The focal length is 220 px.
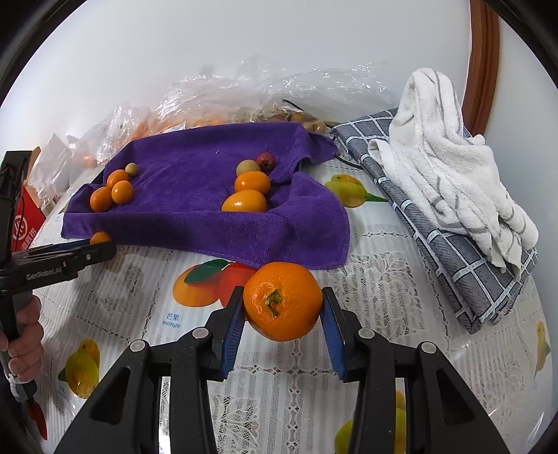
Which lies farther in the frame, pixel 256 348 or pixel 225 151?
pixel 225 151

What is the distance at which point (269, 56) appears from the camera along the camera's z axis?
28.3cm

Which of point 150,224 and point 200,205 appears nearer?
point 150,224

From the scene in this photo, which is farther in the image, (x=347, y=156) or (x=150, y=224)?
(x=347, y=156)

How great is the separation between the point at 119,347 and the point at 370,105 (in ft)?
1.480

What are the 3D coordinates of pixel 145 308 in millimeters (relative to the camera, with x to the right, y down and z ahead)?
(-119, 60, 150)

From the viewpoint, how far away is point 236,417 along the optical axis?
100mm

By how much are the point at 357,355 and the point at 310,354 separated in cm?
7.0

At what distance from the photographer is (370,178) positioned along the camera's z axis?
0.258 metres

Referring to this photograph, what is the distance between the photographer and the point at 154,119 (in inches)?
13.01

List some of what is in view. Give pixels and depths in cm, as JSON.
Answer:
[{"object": "mandarin", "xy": [283, 302], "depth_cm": 9.6}, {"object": "towels", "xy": [450, 168], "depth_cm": 15.9}]

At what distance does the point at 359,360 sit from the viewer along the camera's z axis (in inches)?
2.62

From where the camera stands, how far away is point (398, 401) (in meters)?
0.099

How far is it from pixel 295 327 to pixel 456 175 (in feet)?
0.658

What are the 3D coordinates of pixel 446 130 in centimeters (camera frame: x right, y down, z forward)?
(16.9, -11.1, 15.4)

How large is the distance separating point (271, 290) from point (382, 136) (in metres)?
0.277

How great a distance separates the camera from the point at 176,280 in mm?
168

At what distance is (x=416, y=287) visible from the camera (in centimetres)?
15.5
